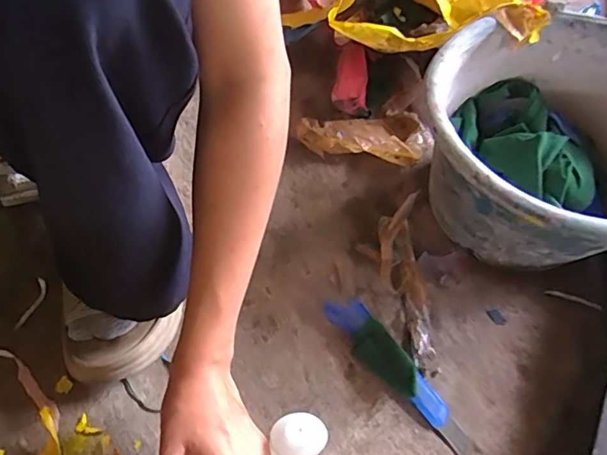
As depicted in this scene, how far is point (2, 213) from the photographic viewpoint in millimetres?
502

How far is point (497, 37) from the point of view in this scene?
1.633 feet

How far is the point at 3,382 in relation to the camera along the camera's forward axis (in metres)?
0.43

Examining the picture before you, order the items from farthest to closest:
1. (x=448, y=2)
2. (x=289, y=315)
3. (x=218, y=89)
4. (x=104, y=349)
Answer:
(x=448, y=2), (x=289, y=315), (x=104, y=349), (x=218, y=89)

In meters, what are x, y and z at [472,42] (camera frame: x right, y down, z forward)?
(0.156, -0.174, 0.487)

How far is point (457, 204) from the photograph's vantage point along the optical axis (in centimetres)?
48.1

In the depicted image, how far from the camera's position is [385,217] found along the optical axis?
0.54 metres

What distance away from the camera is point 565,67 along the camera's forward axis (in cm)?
53.0

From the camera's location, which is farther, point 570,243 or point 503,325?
point 503,325

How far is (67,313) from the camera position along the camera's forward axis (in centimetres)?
43.0

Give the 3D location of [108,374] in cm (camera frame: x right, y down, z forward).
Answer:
(-16.4, 12.3, 41.9)

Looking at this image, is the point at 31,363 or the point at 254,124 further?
the point at 31,363

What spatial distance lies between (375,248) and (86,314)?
285 mm

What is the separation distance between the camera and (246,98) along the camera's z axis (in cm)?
28.8

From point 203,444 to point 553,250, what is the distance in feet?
1.10

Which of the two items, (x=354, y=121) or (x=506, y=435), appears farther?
(x=354, y=121)

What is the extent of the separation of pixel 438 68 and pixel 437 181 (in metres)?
0.12

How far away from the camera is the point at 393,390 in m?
0.45

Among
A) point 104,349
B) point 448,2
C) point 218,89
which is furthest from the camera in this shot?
point 448,2

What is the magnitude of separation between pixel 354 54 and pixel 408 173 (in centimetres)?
17.3

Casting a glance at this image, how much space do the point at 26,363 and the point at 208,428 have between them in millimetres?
217

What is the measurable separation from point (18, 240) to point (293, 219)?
28.4 centimetres

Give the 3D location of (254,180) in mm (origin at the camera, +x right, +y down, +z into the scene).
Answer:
(-31, -29, 315)
